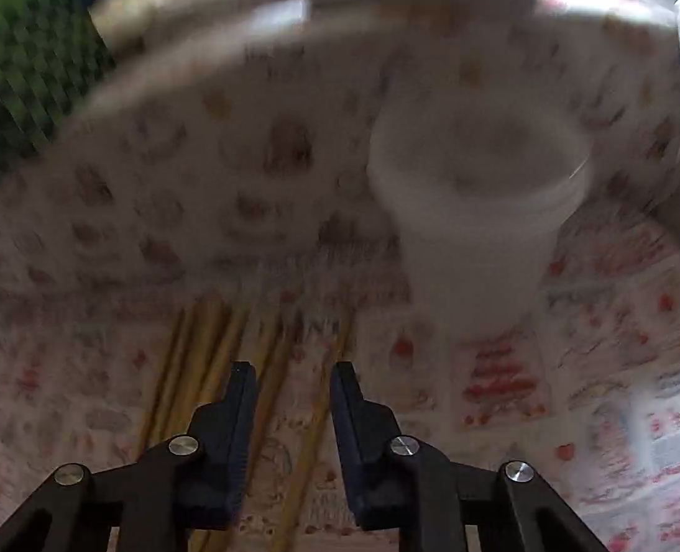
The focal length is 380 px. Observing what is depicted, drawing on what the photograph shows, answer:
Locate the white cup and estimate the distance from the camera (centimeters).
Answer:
(478, 204), 12.1 centimeters

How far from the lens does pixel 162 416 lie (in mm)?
199

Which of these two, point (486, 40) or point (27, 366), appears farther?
point (27, 366)

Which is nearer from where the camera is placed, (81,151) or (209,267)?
(81,151)

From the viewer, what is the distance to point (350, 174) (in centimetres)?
21.6

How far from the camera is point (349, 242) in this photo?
0.258 meters

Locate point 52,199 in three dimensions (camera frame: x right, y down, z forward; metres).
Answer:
(-0.196, -0.054, 0.204)

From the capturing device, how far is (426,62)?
0.163m

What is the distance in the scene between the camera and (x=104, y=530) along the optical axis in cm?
5.5

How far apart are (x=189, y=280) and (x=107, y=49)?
0.669 ft

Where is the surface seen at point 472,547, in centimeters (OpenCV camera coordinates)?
(6.2, 11.7, 12.9)

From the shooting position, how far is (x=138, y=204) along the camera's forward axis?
0.220 m

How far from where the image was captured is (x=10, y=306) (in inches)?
11.40

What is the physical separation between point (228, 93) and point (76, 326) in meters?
0.234

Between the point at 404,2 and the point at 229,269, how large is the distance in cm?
20.9

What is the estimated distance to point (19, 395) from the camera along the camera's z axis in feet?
0.743

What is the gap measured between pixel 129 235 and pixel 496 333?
246 millimetres

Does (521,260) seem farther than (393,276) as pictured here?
No
